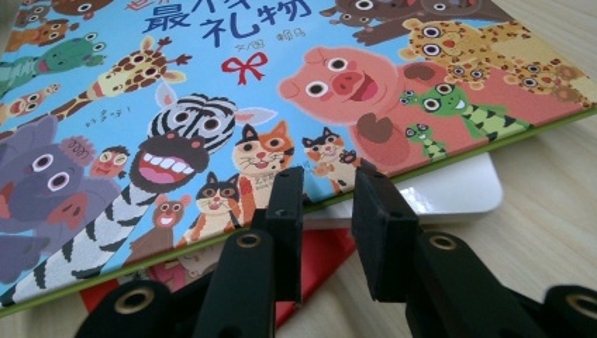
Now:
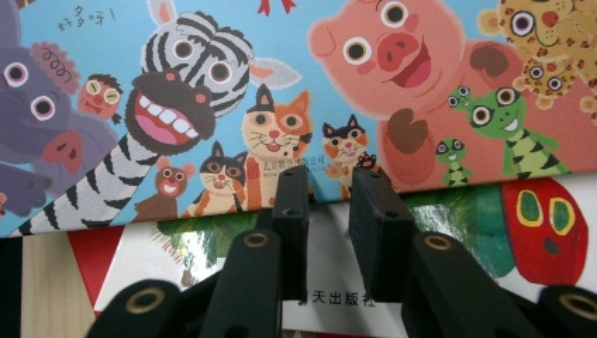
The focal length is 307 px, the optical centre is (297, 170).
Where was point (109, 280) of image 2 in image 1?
hidden
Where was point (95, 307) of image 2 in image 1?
hidden
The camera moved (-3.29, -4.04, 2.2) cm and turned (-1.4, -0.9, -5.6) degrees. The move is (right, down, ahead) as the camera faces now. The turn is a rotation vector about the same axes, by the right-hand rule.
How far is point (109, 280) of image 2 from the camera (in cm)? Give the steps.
Match in image 1: hidden, so can't triangulate
Estimated depth ≈ 11.6 cm
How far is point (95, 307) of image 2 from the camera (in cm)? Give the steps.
Match in image 1: hidden, so can't triangulate
Estimated depth ≈ 12.3 cm
